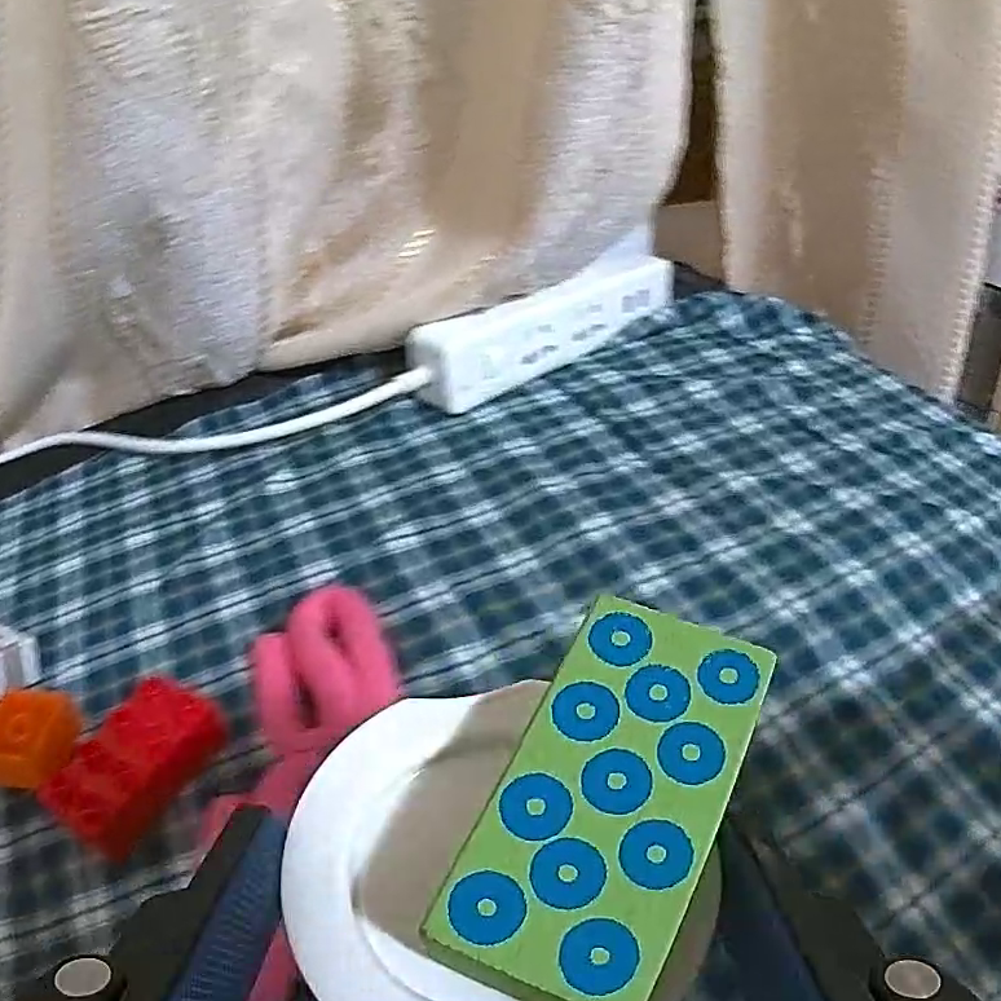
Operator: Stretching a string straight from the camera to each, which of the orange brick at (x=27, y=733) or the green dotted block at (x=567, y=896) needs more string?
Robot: the orange brick
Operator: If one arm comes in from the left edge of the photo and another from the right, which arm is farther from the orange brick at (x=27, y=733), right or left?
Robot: right
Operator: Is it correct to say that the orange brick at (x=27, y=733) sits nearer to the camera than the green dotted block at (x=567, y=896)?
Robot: no
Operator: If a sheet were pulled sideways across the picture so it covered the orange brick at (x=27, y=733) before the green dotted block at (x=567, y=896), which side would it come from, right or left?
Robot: left
